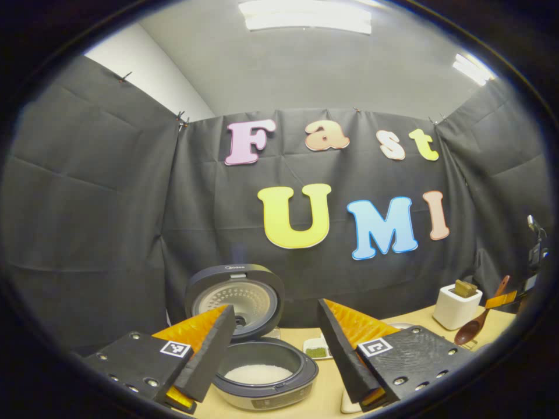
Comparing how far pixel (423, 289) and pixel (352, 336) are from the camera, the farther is pixel (423, 289).
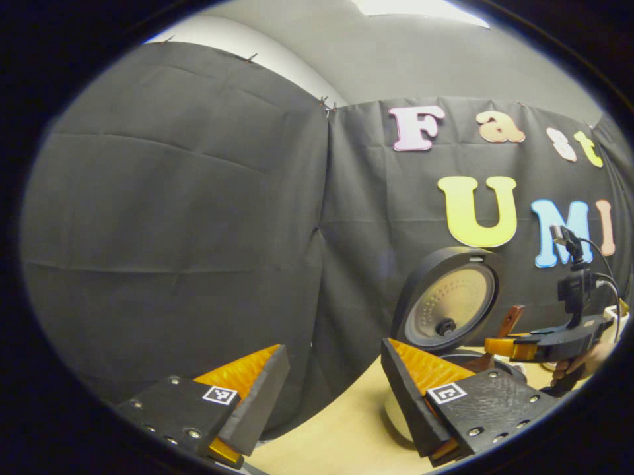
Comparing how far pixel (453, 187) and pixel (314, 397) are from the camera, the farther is pixel (314, 397).
